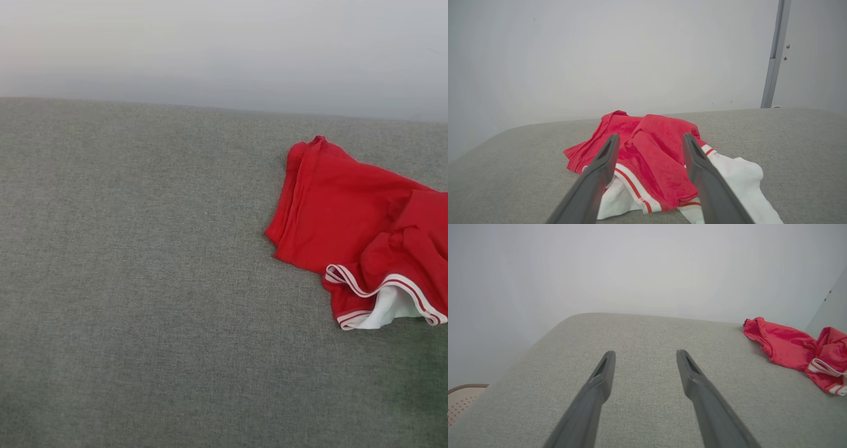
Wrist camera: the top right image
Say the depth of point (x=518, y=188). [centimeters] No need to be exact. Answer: 28 cm
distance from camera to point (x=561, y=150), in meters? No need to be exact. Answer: 0.36 m
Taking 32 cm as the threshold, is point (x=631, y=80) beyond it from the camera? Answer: yep
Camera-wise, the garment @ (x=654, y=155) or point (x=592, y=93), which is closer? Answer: the garment @ (x=654, y=155)
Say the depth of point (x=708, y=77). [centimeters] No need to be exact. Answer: 52 cm
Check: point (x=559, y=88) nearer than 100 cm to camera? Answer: yep
